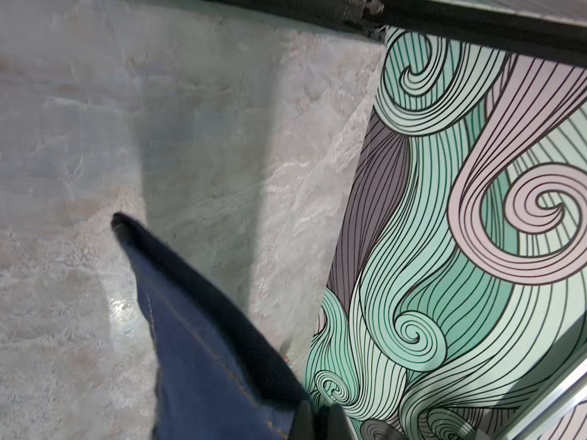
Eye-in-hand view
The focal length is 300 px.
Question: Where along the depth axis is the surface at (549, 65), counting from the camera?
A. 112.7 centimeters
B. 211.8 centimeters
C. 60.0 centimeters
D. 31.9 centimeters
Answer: D

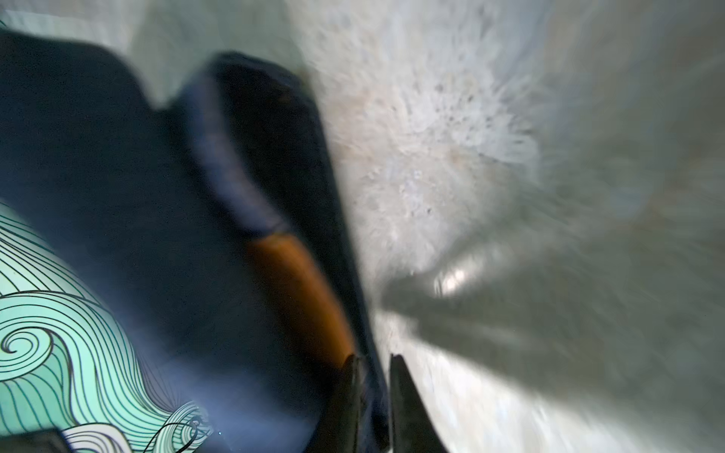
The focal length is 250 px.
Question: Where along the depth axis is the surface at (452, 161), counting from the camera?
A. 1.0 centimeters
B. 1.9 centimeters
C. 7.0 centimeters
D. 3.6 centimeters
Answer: C

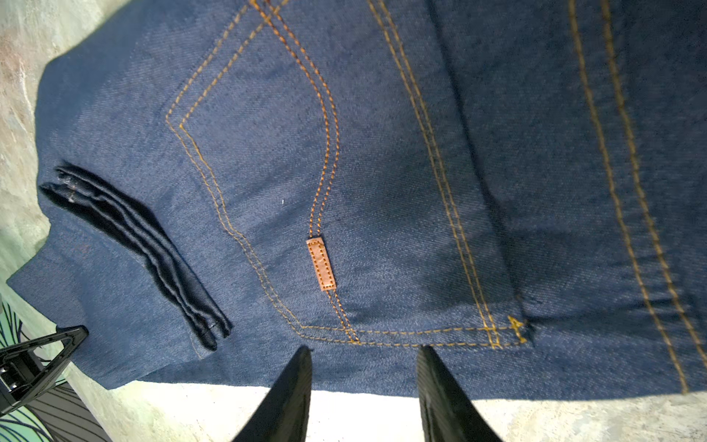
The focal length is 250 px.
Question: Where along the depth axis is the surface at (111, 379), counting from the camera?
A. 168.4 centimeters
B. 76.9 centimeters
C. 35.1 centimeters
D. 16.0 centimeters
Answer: C

